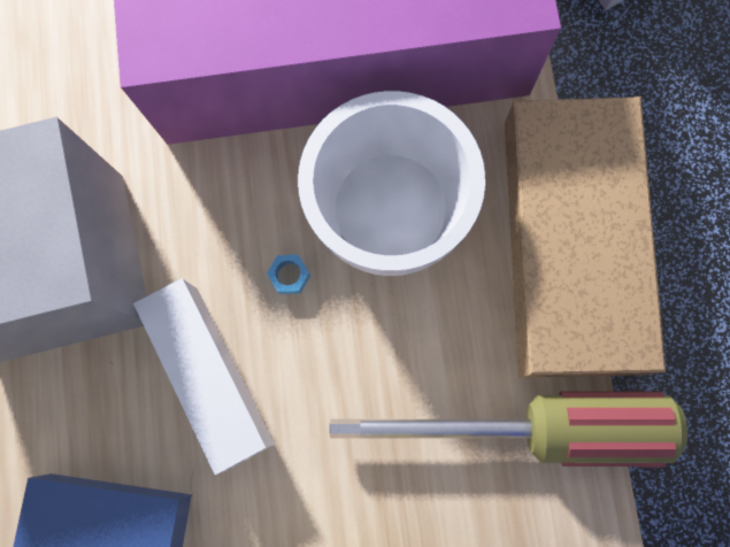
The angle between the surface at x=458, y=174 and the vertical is 7 degrees.
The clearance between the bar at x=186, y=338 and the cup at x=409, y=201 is 46 millimetres.
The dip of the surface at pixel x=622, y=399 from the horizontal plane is 51 degrees.
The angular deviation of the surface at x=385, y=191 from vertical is 90 degrees.
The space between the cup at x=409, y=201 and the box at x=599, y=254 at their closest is 16 millimetres.
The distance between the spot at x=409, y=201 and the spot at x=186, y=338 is 89 millimetres.
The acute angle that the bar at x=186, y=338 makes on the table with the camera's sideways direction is 62 degrees.
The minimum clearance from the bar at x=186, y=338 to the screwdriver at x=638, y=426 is 20 millimetres.
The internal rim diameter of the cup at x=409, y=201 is 48 millimetres.
